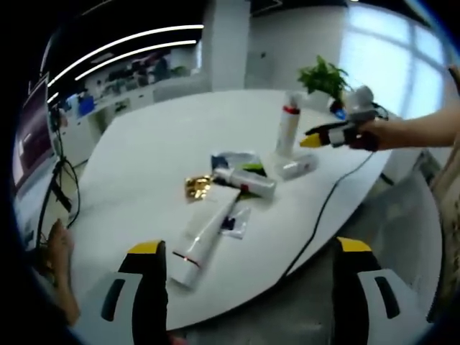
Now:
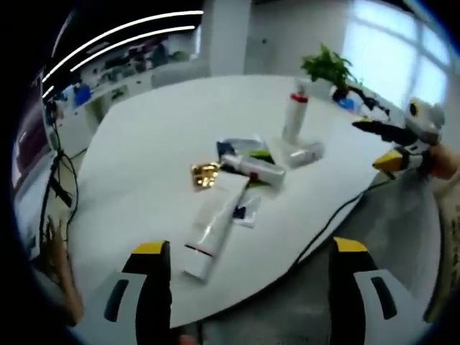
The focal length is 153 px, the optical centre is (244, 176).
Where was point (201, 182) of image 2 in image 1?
[194, 194]
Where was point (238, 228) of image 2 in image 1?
[226, 238]
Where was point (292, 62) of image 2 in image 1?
[289, 75]
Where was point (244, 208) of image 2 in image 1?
[233, 220]
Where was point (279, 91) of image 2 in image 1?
[275, 105]
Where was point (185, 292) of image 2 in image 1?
[173, 297]
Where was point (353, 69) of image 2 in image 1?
[349, 79]
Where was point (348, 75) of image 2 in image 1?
[345, 85]
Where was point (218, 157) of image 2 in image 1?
[212, 170]
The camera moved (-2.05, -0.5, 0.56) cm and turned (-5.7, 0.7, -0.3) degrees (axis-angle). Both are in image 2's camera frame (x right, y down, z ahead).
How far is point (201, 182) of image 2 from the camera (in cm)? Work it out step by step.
In image 1: (194, 194)
Lens distortion: small
With the camera's turn undone = (194, 194) rotated by (5.7, -0.7, 0.3) degrees = (192, 178)
Disparity in x = 192 - 201 = -9 px, too small to triangulate
Depth ≈ 27.9 cm
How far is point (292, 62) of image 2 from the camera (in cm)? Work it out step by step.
In image 1: (289, 75)
Lens distortion: too large to triangulate
Depth ≈ 206.1 cm
